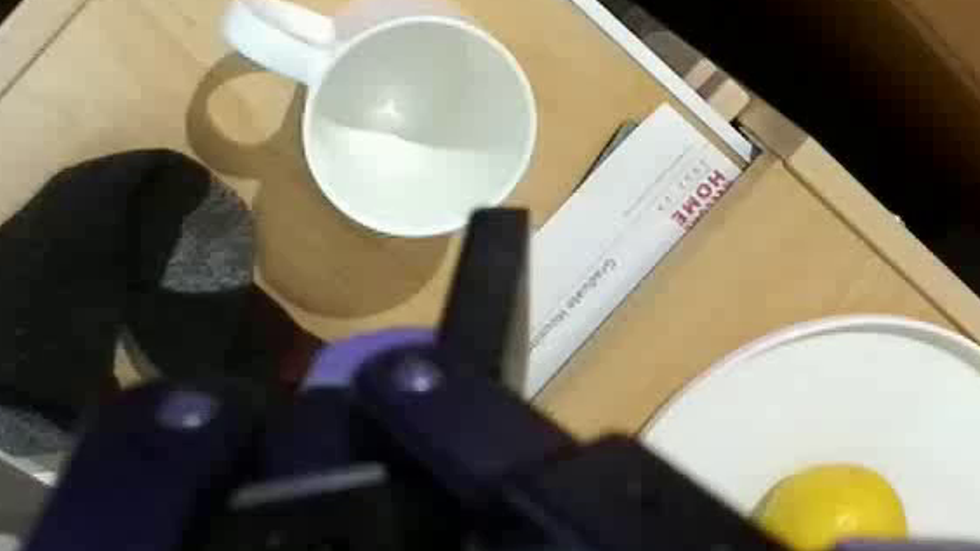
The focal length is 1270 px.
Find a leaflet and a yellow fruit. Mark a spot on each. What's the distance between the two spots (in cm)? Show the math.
Leaflet: pixel (619, 235), depth: about 62.5 cm
Yellow fruit: pixel (833, 504), depth: about 62.3 cm
Offset across the image: about 16.8 cm
Depth offset = 62.5 - 62.3 = 0.2 cm
Total distance = sqrt(offset across the image^2 + depth offset^2) = sqrt(16.8^2 + 0.2^2) = 16.8 cm
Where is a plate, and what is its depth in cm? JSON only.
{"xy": [916, 391], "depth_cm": 64.6}
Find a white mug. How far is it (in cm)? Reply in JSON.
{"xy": [421, 127], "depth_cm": 56.9}
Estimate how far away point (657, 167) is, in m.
0.621
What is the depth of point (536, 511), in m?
0.090
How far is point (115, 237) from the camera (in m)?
0.542
